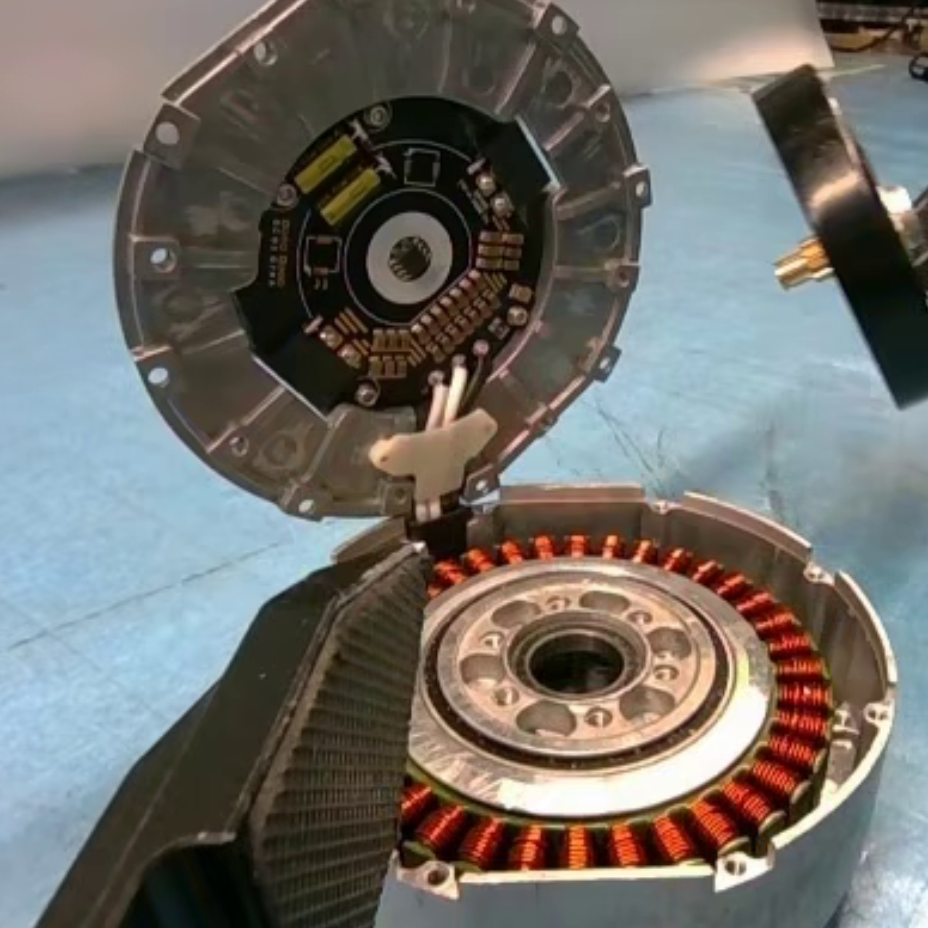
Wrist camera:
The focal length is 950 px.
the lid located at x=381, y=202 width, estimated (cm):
9
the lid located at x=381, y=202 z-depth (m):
0.15
